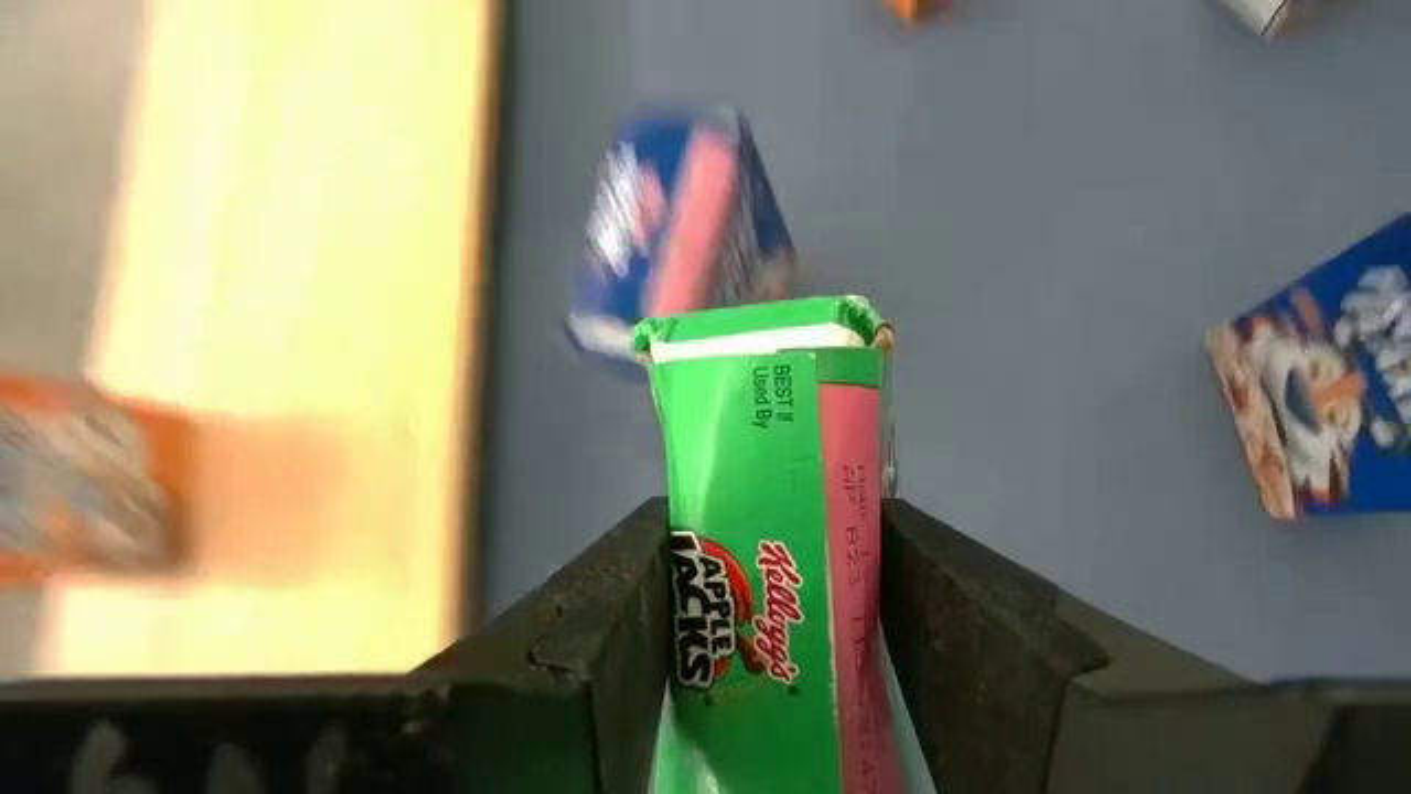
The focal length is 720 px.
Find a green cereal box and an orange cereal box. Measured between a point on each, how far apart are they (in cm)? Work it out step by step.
Green cereal box: pixel (766, 367), depth ≈ 9.4 cm
Orange cereal box: pixel (95, 448), depth ≈ 27.1 cm
Difference in the image plane ≈ 24.4 cm
Depth difference = 27.1 - 9.4 = 17.7 cm
Straight-line distance = sqrt(difference in the image plane^2 + depth difference^2) = sqrt(24.4^2 + 17.7^2) = 30.1 cm
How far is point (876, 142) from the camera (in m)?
0.323
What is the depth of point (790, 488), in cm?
9.2
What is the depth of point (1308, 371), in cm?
22.9
